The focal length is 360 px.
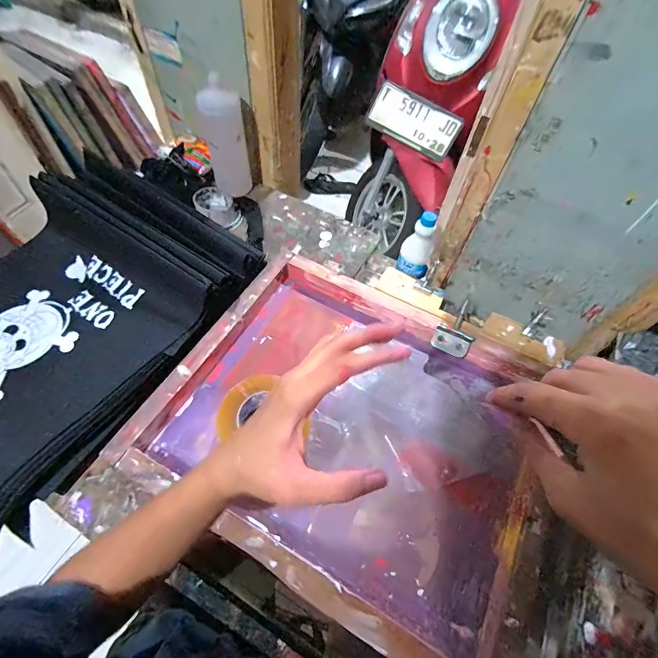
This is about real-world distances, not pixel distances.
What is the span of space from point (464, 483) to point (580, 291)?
0.43m

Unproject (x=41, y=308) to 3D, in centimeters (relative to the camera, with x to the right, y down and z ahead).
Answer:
(-44.9, -3.2, 56.7)

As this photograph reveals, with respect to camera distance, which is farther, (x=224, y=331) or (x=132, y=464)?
(x=224, y=331)

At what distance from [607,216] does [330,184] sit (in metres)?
1.45

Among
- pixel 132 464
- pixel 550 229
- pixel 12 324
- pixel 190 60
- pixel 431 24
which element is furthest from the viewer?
pixel 431 24

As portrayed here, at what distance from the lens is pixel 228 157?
2.421 feet

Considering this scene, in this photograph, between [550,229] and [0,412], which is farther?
[550,229]

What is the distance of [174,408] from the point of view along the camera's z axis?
1.803 ft

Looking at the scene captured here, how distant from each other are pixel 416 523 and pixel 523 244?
51.0cm

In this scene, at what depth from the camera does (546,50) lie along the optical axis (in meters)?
0.46

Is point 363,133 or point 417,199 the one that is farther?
point 363,133

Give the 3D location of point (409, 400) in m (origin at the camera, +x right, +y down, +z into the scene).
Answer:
(0.130, 0.115, 0.585)

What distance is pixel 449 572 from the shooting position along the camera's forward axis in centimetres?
46.2

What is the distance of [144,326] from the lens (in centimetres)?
56.5

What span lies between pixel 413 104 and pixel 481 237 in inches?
24.21

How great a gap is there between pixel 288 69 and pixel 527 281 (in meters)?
0.61

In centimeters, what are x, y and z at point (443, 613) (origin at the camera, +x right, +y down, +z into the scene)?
(13.8, 34.5, 43.9)

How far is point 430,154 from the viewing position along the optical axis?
3.598 feet

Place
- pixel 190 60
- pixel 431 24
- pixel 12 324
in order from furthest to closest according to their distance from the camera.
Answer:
pixel 431 24, pixel 190 60, pixel 12 324

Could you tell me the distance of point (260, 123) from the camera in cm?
74.4

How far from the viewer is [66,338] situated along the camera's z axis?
0.55 meters

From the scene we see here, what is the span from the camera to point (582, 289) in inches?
26.35

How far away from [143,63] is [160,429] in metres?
0.75
